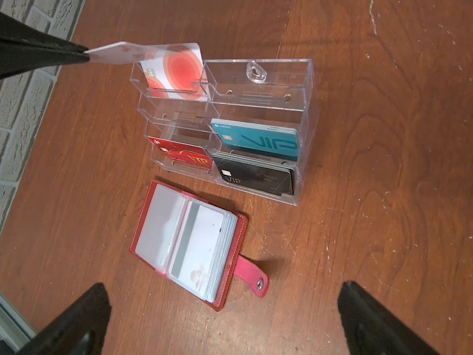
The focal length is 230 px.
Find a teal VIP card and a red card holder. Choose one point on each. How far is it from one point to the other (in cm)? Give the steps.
Teal VIP card: pixel (258, 138), depth ≈ 23.0 cm
Red card holder: pixel (240, 267), depth ≈ 26.7 cm
Difference across the image ≈ 13.5 cm
Depth difference = 26.7 - 23.0 = 3.7 cm
Total distance = √(difference across the image² + depth difference²) = √(13.5² + 3.7²) = 14.0 cm
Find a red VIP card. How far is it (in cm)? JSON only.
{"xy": [187, 153], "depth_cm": 29.6}
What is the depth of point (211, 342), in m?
0.27
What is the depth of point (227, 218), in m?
0.27
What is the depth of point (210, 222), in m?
0.28
